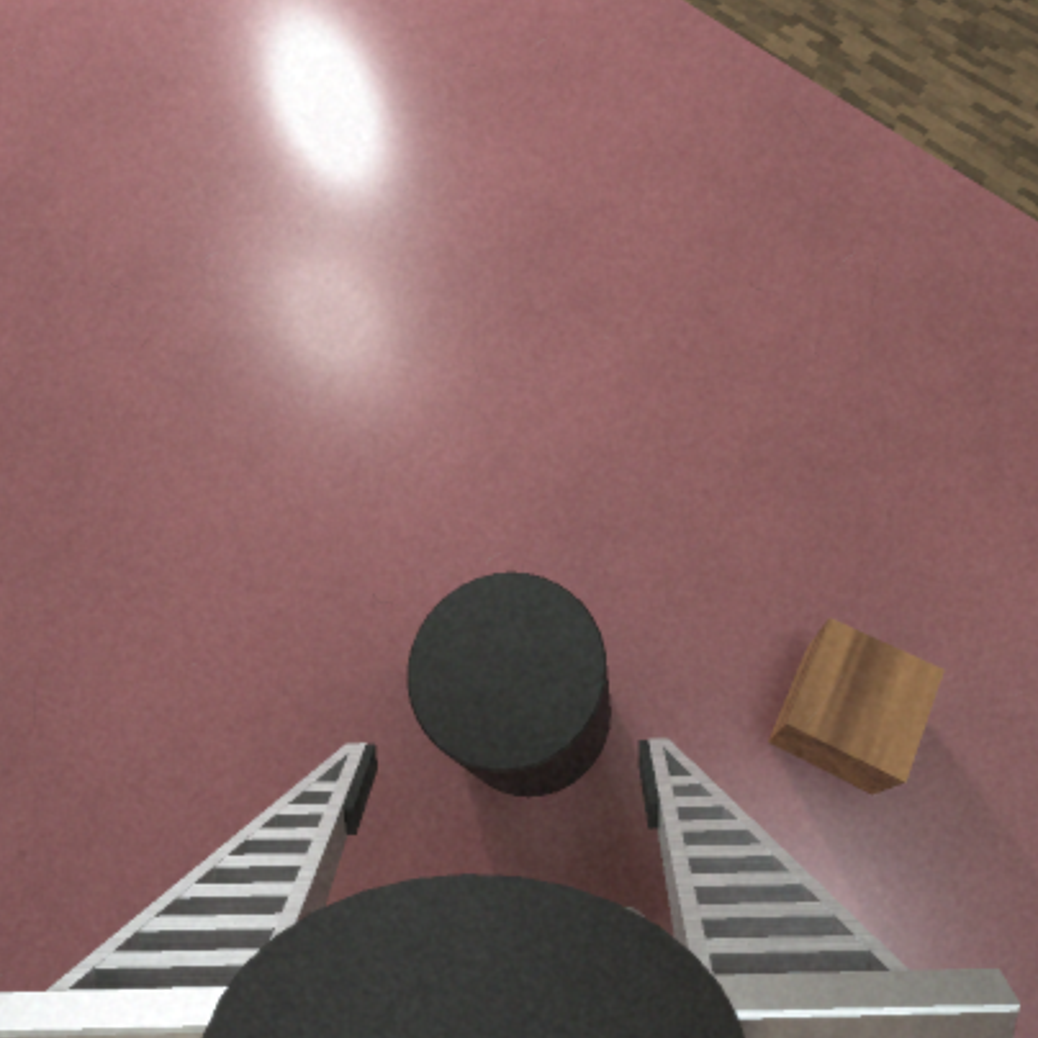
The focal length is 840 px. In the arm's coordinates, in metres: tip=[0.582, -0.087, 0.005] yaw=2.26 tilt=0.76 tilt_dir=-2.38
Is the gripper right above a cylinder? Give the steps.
Cylinder: pixel (512, 682)
Where the gripper would land if it went straight down: (509, 754)
Gap right in the image ≈ 0.000 m
Gap up in the image ≈ 0.014 m
Image right, in the arm's axes = (cos(yaw), sin(yaw)) = (cos(2.26), sin(2.26)) = (-0.636, 0.772)
Image up, in the arm's axes = (-sin(yaw), cos(yaw)) = (-0.772, -0.636)
Move = gap right × image right + gap up × image up = 0.000 × (-0.636, 0.772) + 0.014 × (-0.772, -0.636) = (-0.011, -0.009) m
New position = tip + move = (0.582, -0.087) + (-0.011, -0.009) = (0.571, -0.096) m
Distance to move = √((-0.011)² + (-0.009)²) = 0.014 m
Lined up (within 0.02 m)? 0.014 < 0.02, so yes
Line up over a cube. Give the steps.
Cube: pixel (856, 707)
Where the gripper would land if it went straight down: (509, 754)
Gap right in the image ≈ 0.073 m
Gap up in the image ≈ 0.011 m
Image right, in the arm's axes = (cos(yaw), sin(yaw)) = (cos(2.26), sin(2.26)) = (-0.636, 0.772)
Image up, in the arm's axes = (-sin(yaw), cos(yaw)) = (-0.772, -0.636)
Move = gap right × image right + gap up × image up = 0.073 × (-0.636, 0.772) + 0.011 × (-0.772, -0.636) = (-0.055, 0.049) m
New position = tip + move = (0.582, -0.087) + (-0.055, 0.049) = (0.527, -0.038) m
Distance to move = √((-0.055)² + 0.049²) = 0.074 m
Lined up to begin with (within 0.02 m)? 0.074 ≥ 0.02, so no
